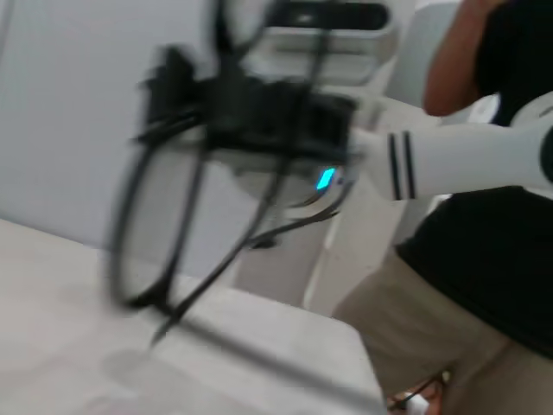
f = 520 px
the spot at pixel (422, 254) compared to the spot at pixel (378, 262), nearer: The spot at pixel (422, 254).
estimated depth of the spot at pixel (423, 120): 1.44 m.
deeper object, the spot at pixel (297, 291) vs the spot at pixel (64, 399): The spot at pixel (297, 291).
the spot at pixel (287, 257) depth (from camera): 1.50 m.
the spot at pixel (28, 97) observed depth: 0.65 m.
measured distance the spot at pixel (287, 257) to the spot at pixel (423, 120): 0.53 m.
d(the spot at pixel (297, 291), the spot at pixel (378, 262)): 0.25 m.
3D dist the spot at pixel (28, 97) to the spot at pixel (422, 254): 0.59 m.
